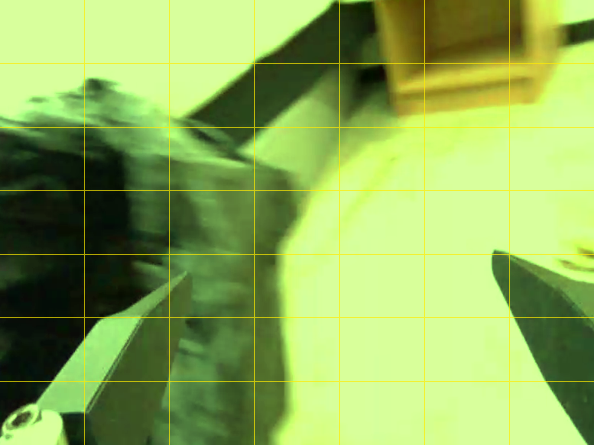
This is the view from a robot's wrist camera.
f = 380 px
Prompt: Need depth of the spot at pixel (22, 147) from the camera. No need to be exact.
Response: 233 mm

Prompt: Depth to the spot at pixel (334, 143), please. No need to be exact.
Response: 1189 mm

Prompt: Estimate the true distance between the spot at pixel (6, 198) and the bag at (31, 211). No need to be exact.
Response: 14 mm

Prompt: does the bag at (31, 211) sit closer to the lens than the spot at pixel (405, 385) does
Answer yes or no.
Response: yes

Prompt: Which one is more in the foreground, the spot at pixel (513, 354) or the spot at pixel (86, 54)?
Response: the spot at pixel (513, 354)

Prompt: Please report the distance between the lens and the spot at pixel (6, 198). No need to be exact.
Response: 243 mm

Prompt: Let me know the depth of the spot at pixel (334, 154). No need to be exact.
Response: 1161 mm

